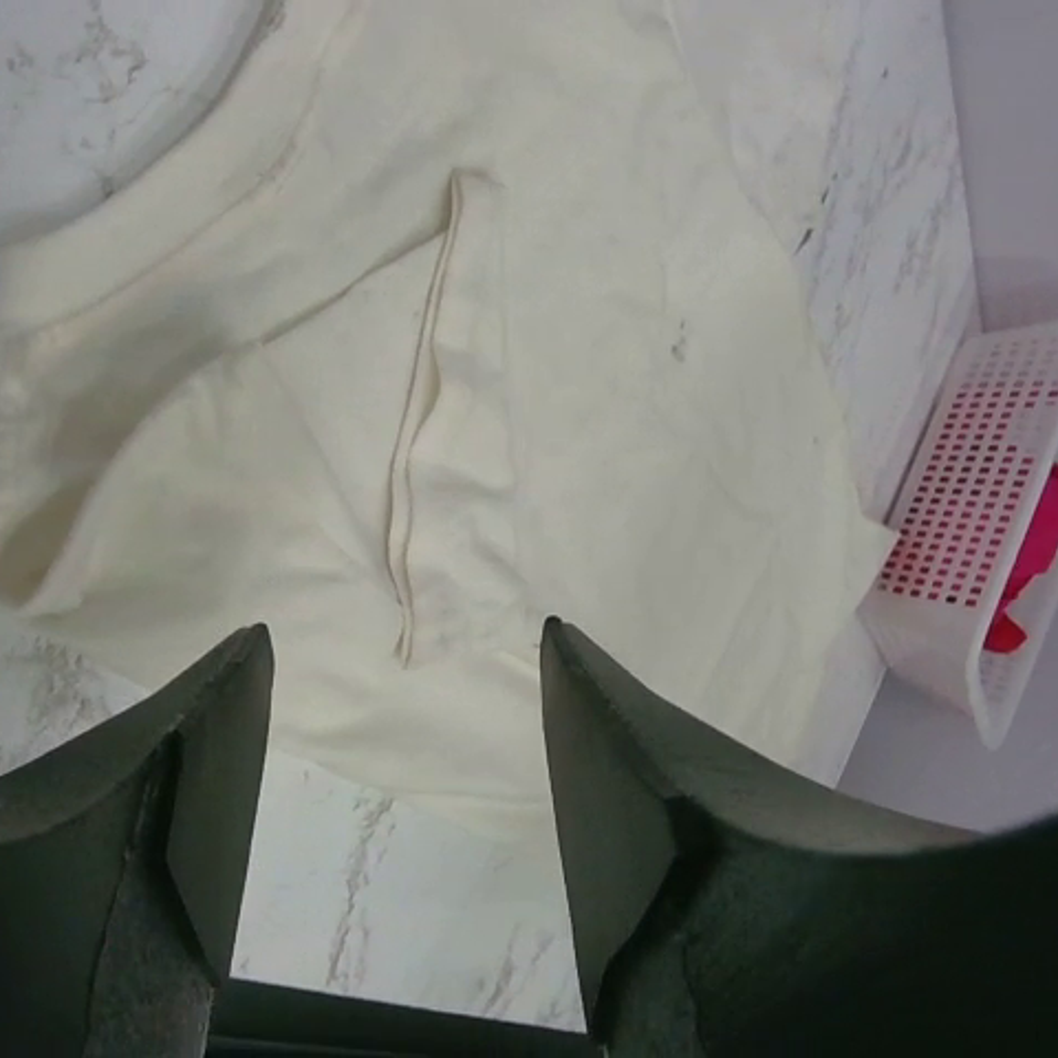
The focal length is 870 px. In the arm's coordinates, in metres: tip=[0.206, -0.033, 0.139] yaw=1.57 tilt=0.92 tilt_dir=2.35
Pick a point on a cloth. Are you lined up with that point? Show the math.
Cloth: pixel (435, 362)
Going straight down, the gripper lands at: (87, 507)
Gap right in the image: about 0.139 m
Gap up in the image: about 0.030 m
Image right, in the arm's axes = (cos(yaw), sin(yaw)) = (cos(1.57), sin(1.57)) = (0.001, 1.000)
Image up, in the arm's axes = (-sin(yaw), cos(yaw)) = (-1.000, 0.001)
Move = gap right * image right + gap up * image up = 0.139 * (0.001, 1.000) + 0.030 * (-1.000, 0.001) = (-0.030, 0.139) m
Target = tip + move = (0.206, -0.033) + (-0.030, 0.139) = (0.176, 0.106) m
Distance to move = sqrt((-0.030)^2 + 0.139^2) = 0.142 m
Lined up (within 0.02 m)? 0.142 >= 0.02, so no
